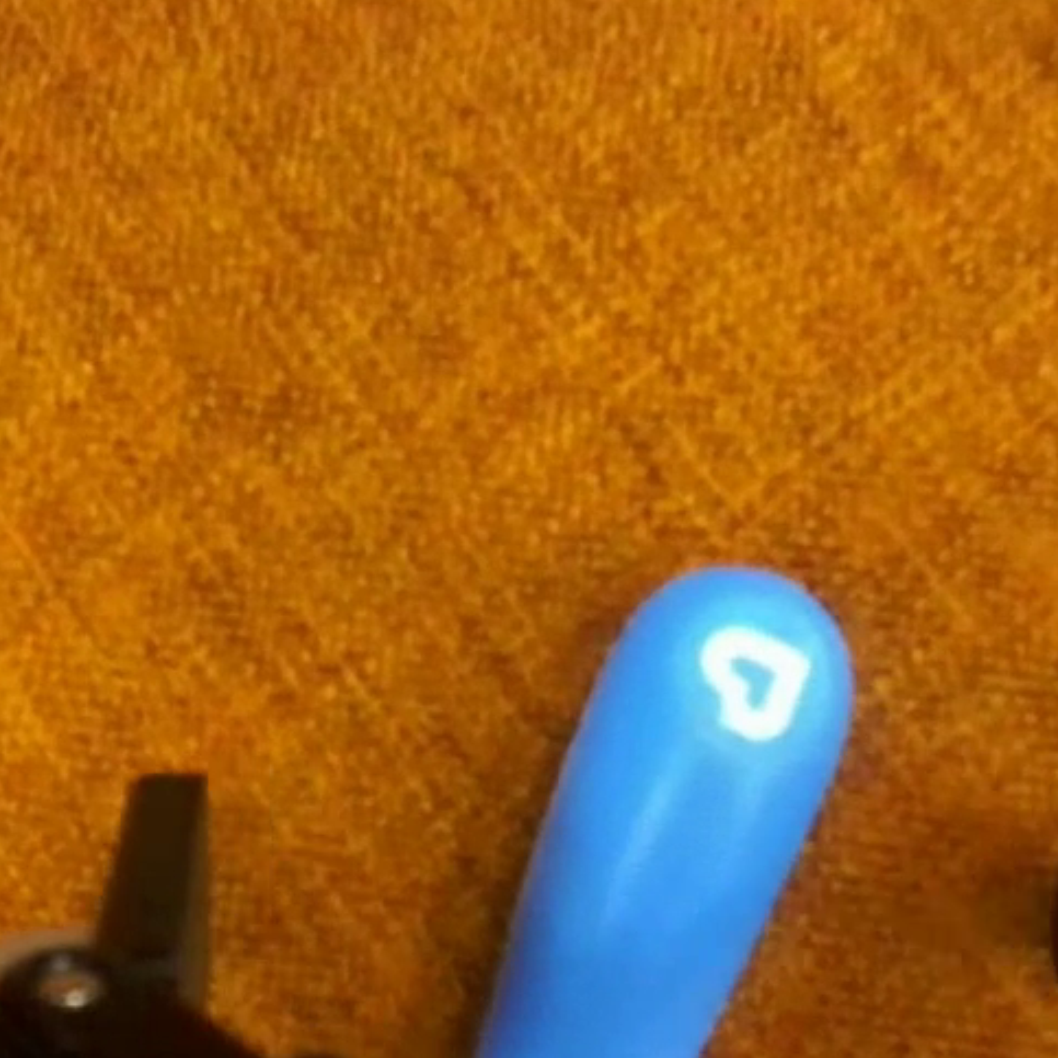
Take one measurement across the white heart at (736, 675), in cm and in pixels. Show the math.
Real size ~ 1.0 cm
Opposite edges: (699, 657), (799, 707)
Size in pixels = sqrt((799 - 699)**2 + (707 - 657)**2) = 112 px
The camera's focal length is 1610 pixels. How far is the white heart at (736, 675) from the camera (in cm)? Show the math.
Depth = focal length * real size / size in pixels = 1610 * 1.0 / 112 = 14.4 cm
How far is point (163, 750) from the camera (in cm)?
16.8
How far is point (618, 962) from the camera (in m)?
0.144
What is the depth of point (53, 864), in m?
0.167
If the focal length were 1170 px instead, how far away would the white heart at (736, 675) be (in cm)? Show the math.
Depth = focal length * real size / size in pixels = 1170 * 1.0 / 112 = 10.4 cm
